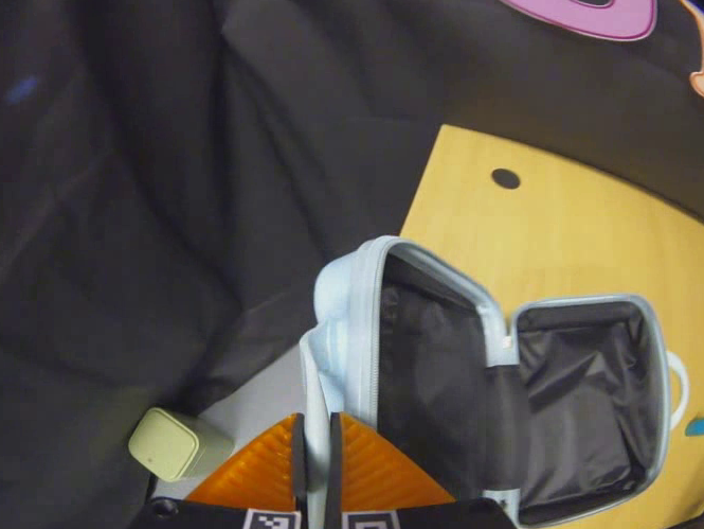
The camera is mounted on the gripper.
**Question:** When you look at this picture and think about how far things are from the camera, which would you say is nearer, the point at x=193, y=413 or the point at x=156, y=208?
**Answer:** The point at x=156, y=208

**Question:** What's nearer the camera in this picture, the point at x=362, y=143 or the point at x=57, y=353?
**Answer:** The point at x=57, y=353

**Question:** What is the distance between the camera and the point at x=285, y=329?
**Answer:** 99.6 cm

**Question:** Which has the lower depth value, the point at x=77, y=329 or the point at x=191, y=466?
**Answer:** The point at x=77, y=329

